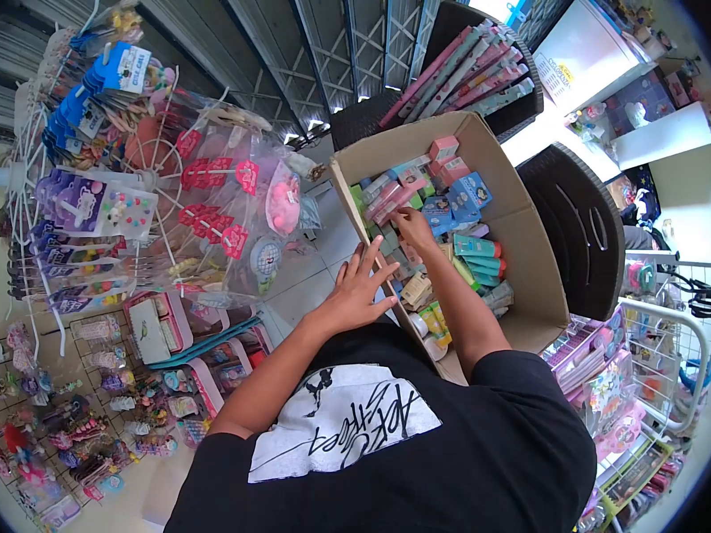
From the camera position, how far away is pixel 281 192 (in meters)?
0.427

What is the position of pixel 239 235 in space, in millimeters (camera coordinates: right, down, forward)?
(-166, -45, 367)

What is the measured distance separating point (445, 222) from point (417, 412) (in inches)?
22.07

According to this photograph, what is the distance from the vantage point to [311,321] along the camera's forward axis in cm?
40.5

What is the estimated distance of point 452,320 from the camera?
452mm

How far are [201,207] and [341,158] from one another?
11.51 inches

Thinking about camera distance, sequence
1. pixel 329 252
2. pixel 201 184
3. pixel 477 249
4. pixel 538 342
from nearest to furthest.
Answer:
pixel 201 184
pixel 538 342
pixel 477 249
pixel 329 252

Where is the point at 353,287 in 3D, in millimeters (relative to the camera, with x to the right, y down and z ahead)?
(-4, 35, 452)

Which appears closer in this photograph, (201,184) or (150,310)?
(201,184)

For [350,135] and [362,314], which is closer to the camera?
[362,314]

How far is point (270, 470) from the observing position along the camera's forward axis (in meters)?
0.194

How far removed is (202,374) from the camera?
758 millimetres

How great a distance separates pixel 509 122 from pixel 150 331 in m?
1.218

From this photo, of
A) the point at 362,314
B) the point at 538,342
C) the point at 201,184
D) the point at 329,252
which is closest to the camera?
the point at 201,184

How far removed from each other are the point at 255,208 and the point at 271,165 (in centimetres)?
7.9

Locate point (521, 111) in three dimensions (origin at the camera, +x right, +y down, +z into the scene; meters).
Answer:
(0.402, -0.361, 0.482)

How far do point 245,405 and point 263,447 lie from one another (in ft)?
0.426

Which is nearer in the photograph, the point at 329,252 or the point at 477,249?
the point at 477,249

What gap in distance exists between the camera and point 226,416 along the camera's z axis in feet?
1.070

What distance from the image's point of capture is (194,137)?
0.343 meters

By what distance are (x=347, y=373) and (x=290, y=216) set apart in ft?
0.866

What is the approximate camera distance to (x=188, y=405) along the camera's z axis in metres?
0.737

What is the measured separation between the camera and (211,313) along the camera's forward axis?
1031 millimetres
